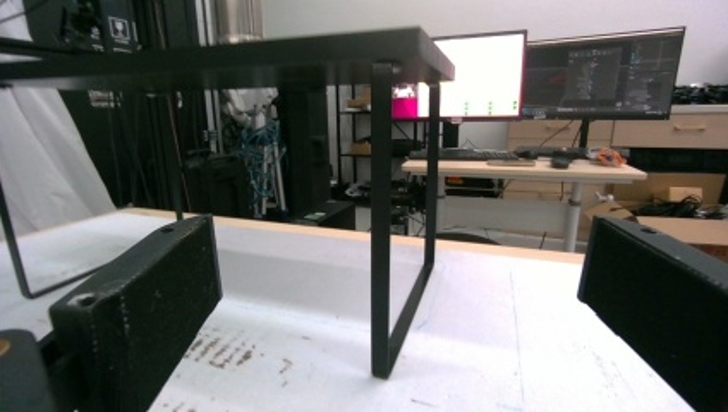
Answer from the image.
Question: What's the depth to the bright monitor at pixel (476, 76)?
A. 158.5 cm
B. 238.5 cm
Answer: A

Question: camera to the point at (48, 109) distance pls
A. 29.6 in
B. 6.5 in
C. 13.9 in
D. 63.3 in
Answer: D

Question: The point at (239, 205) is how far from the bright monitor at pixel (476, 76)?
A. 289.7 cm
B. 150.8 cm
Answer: B

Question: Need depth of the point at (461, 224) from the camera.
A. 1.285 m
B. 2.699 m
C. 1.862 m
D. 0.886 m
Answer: C

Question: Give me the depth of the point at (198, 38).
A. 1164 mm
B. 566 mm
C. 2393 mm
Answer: C

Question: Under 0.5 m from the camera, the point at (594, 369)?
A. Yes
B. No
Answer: A

